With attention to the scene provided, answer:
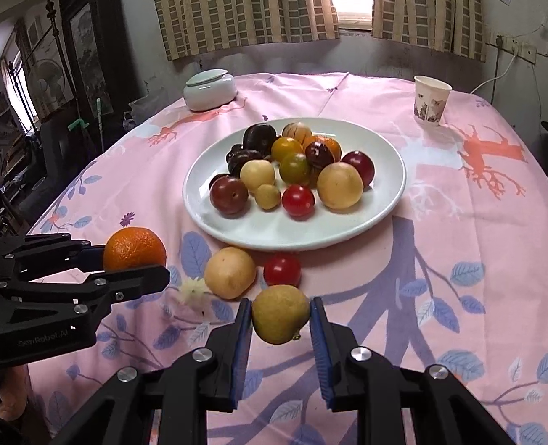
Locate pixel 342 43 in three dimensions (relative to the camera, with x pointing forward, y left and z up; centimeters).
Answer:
(91.5, -28.9, 80.1)

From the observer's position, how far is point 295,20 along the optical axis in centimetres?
84.0

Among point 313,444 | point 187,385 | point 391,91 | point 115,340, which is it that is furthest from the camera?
point 391,91

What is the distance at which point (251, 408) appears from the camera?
0.474ft

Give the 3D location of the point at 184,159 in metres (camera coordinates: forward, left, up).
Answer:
(0.405, 0.149, 0.105)

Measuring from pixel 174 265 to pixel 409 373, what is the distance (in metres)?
0.232

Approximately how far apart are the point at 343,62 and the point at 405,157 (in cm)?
92.3

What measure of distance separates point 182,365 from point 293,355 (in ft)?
0.401

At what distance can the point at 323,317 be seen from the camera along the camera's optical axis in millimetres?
98

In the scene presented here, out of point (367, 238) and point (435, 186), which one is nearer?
point (367, 238)

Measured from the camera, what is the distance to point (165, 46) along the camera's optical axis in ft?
3.614

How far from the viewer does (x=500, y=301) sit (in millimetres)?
154

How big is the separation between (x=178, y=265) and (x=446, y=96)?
48.4cm

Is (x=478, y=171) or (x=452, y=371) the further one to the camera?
(x=478, y=171)

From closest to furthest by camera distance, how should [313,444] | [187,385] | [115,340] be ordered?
[187,385] → [313,444] → [115,340]

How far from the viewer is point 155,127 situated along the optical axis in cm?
56.2

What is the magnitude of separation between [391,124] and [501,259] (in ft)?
0.989

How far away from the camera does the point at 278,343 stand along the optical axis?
0.109 meters

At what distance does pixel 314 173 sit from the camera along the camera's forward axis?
28.3 cm

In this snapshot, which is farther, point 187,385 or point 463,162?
point 463,162

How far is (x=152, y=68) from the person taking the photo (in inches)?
52.08

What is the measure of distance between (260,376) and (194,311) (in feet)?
0.267

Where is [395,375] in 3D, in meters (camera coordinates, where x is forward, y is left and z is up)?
(0.061, -0.036, -0.045)
